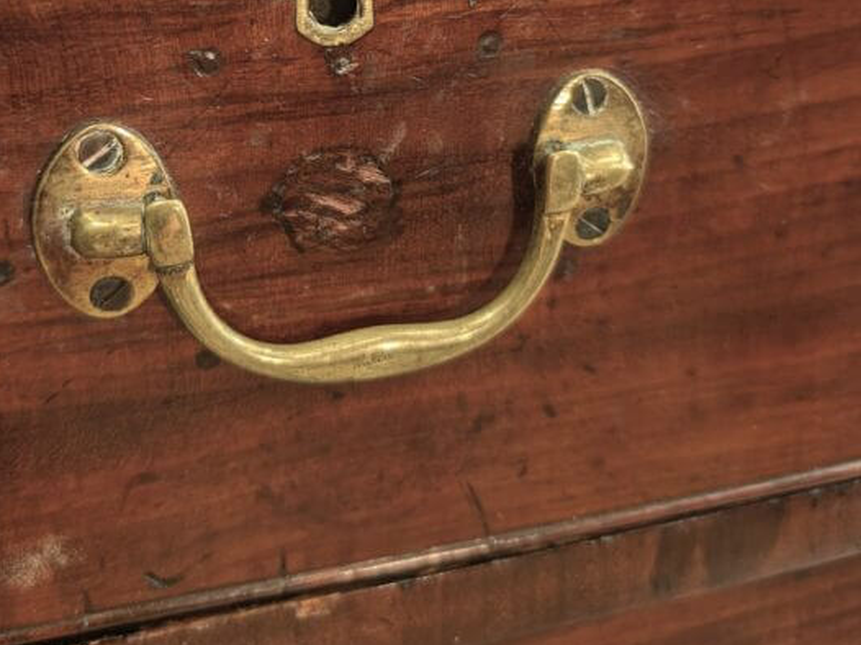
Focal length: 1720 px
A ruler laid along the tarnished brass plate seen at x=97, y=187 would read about 35 mm.
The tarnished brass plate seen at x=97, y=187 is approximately 25 mm in width.
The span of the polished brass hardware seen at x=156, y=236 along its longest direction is 108 mm.
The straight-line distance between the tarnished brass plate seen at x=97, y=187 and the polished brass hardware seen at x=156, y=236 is 15 mm.
